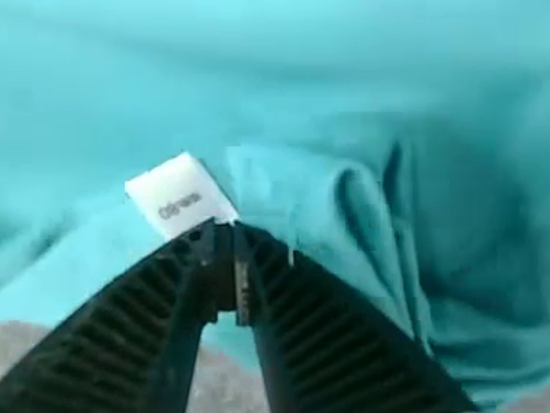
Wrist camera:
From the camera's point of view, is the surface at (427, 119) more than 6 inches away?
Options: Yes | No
No
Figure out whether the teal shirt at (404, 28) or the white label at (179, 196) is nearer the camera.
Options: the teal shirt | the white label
the teal shirt
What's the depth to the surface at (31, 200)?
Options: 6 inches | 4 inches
6 inches
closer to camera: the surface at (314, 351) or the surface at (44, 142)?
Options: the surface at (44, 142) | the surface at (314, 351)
the surface at (314, 351)
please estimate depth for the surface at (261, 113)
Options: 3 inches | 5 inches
5 inches
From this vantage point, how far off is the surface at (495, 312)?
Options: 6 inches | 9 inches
6 inches
